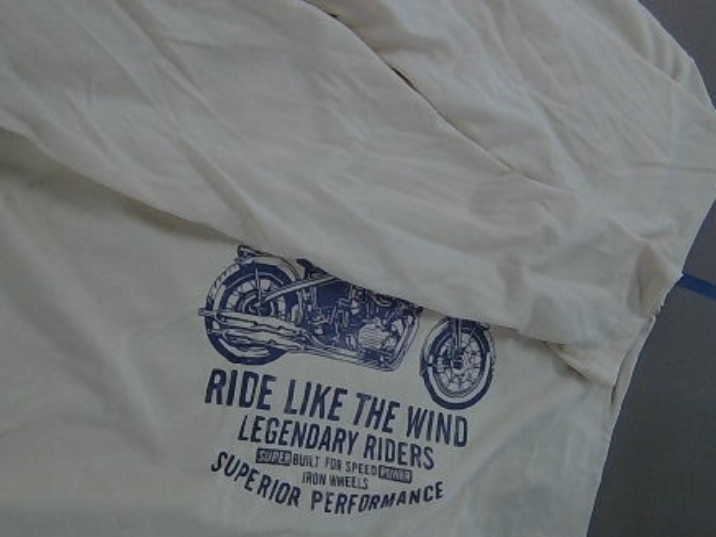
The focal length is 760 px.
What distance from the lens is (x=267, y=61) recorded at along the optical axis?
37.0 centimetres

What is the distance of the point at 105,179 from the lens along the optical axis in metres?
0.329

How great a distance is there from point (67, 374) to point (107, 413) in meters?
0.024

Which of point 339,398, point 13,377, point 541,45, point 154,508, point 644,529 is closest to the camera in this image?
point 13,377

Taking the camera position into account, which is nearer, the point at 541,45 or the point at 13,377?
the point at 13,377

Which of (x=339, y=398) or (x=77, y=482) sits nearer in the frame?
(x=77, y=482)

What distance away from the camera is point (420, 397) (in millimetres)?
413

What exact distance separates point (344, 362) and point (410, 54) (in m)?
0.167

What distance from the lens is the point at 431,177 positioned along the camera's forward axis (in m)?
0.416

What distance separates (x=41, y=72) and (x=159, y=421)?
15.7 cm

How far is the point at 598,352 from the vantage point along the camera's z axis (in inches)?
18.44

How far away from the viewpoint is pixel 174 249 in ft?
1.146

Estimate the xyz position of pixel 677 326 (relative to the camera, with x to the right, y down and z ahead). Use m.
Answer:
(0.218, 0.040, 0.515)

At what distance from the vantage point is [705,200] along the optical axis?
518 mm

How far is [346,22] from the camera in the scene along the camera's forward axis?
1.300 ft

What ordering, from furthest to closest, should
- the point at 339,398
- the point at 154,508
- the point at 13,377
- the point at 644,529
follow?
the point at 644,529 → the point at 339,398 → the point at 154,508 → the point at 13,377

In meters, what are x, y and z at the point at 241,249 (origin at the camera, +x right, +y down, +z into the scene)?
(-0.056, -0.009, 0.366)

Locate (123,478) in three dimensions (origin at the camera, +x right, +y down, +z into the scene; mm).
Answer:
(-103, 93, 333)

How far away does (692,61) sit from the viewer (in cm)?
52.1

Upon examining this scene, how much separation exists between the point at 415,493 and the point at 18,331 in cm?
21.5

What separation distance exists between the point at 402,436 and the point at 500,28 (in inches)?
9.43

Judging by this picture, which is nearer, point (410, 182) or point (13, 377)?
point (13, 377)

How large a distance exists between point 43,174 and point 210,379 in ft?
0.377
